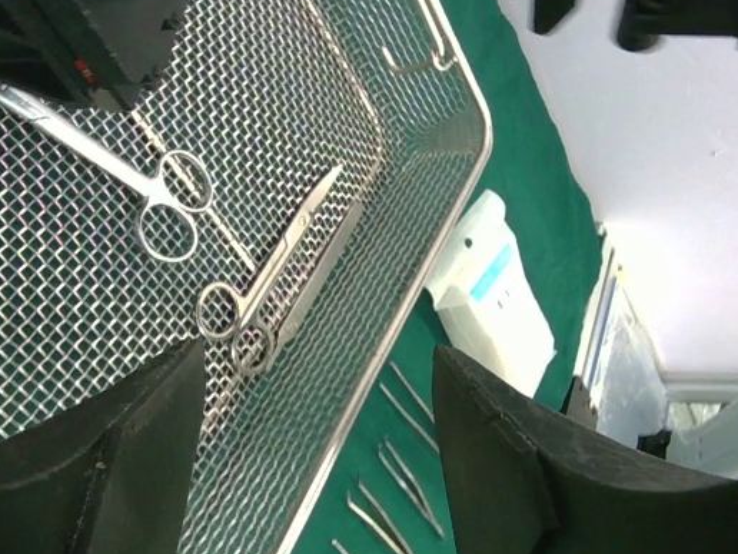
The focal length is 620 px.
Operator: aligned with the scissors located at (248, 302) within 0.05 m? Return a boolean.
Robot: false
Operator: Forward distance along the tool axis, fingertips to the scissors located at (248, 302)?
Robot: approx. 107 mm
